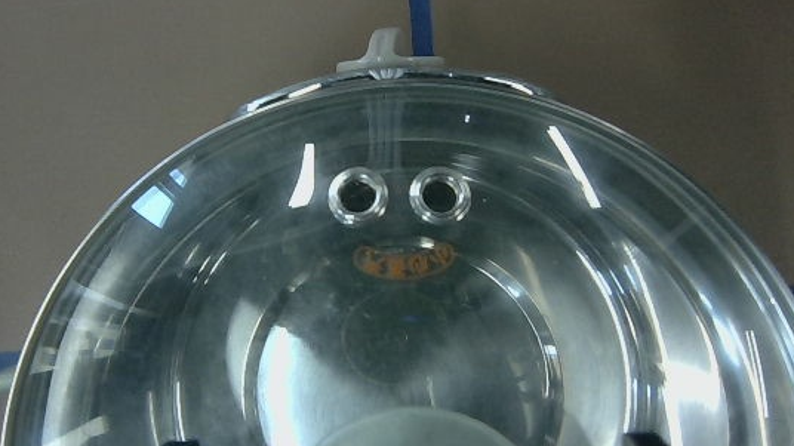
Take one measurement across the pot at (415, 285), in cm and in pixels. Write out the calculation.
Real span ≈ 20.6 cm
Edges: (51, 291), (787, 291)
Span in pixels = 787 − 51 = 736 px
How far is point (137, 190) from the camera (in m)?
0.194
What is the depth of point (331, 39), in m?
0.326
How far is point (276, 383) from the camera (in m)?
0.259
